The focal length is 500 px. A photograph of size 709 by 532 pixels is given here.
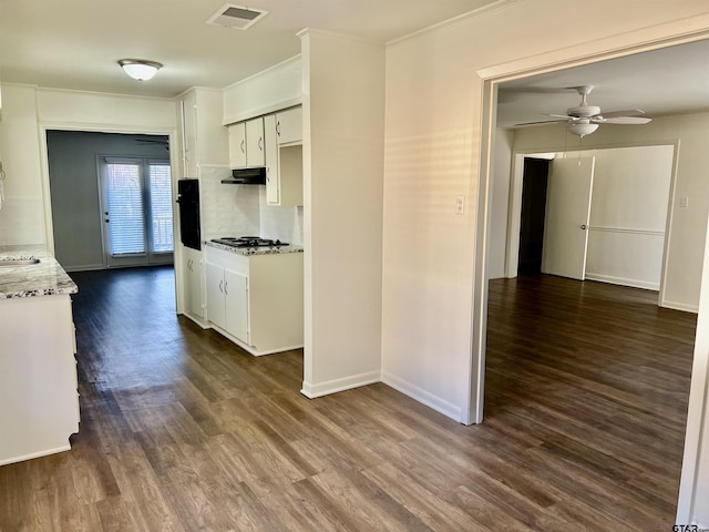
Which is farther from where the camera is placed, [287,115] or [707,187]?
[707,187]

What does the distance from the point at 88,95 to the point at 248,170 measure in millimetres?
1860

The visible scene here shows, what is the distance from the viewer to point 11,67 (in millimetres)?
4027

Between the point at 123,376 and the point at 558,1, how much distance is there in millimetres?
3729

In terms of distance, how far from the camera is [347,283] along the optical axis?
3506 mm

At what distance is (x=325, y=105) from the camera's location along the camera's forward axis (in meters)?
3.25

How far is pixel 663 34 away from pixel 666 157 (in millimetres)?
6209

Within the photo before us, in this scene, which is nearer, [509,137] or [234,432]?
[234,432]

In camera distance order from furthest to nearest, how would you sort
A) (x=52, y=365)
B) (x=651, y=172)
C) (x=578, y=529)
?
(x=651, y=172) > (x=52, y=365) > (x=578, y=529)

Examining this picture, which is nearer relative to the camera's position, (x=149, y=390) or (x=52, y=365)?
(x=52, y=365)

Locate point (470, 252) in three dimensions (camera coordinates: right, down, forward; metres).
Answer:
(0.67, -0.08, 2.93)

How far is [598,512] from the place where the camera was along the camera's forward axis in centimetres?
223

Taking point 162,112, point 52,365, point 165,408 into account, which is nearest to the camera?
point 52,365

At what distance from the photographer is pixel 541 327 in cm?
530

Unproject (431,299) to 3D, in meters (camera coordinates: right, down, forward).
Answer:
(0.50, 0.22, 3.27)

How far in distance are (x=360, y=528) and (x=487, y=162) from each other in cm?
198

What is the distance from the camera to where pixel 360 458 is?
268cm

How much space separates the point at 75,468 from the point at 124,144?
7.44 m

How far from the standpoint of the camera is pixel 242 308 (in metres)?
4.38

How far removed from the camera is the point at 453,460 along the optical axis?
2.66 m

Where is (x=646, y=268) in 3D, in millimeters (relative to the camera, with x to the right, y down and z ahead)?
(4371, 41, 7547)

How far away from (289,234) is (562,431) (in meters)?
2.90

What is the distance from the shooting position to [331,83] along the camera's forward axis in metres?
3.26
